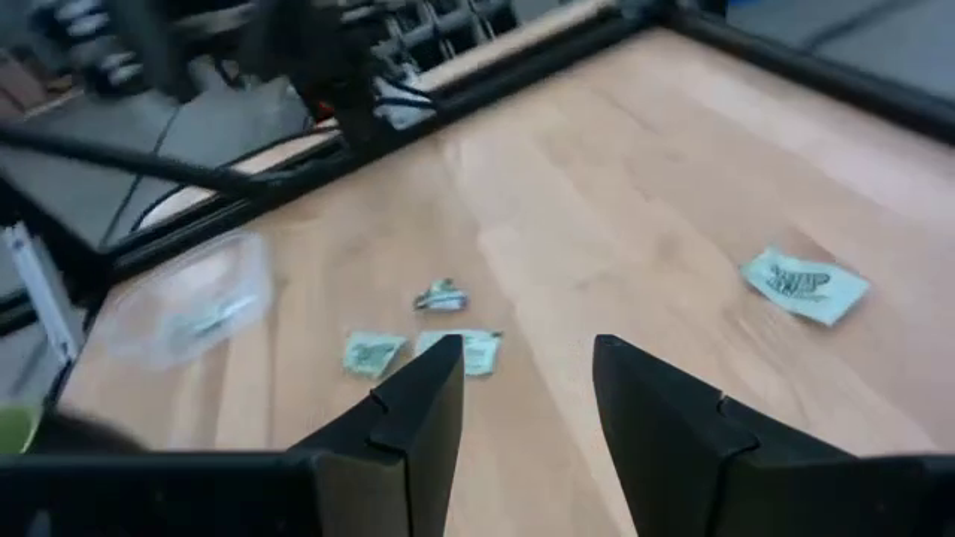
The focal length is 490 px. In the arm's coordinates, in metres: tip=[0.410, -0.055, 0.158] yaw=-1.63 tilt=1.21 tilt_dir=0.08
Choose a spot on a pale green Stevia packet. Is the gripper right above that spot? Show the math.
Pale green Stevia packet: pixel (811, 288)
Going straight down, the gripper lands: below the image
Gap right in the image ≈ 0.129 m
Gap up in the image ≈ 0.124 m
Image right, in the arm's axes = (cos(yaw), sin(yaw)) = (cos(-1.63), sin(-1.63)) = (-0.059, -0.998)
Image up, in the arm's axes = (-sin(yaw), cos(yaw)) = (0.998, -0.059)
Move = gap right × image right + gap up × image up = 0.129 × (-0.059, -0.998) + 0.124 × (0.998, -0.059) = (0.116, -0.136) m
Target = tip + move = (0.410, -0.055) + (0.116, -0.136) = (0.526, -0.191) m
Distance to move = √(0.116² + (-0.136)²) = 0.179 m
Lined up (within 0.02 m)? 0.179 ≥ 0.02, so no
